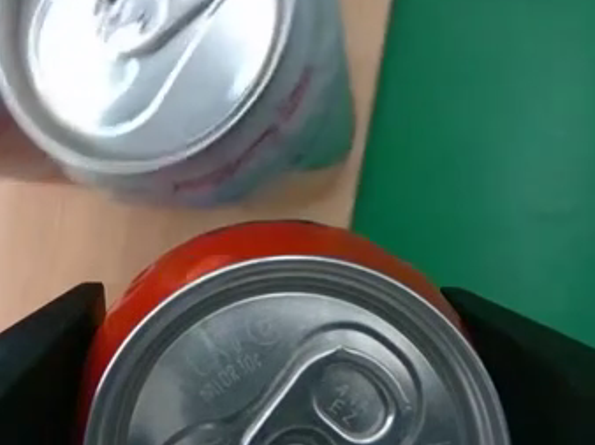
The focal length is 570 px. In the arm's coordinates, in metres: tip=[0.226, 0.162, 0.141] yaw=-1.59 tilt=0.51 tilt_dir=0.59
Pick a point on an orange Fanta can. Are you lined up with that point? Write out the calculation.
Orange Fanta can: pixel (294, 400)
Going straight down, the gripper lands at: (272, 310)
Error right in the picture ≈ 0.010 m
Error up in the picture ≈ -0.008 m
Picture right, in the arm's axes = (cos(yaw), sin(yaw)) = (cos(-1.59), sin(-1.59)) = (-0.019, -1.000)
Picture up, in the arm's axes = (-sin(yaw), cos(yaw)) = (1.000, -0.019)
Move = error right × picture right + error up × picture up = 0.010 × (-0.019, -1.000) + (-0.008) × (1.000, -0.019) = (-0.008, -0.010) m
New position = tip + move = (0.226, 0.162) + (-0.008, -0.010) = (0.218, 0.152) m
Distance to move = √((-0.008)² + (-0.010)²) = 0.013 m
Lined up (within 0.02 m)? 0.013 < 0.02, so yes
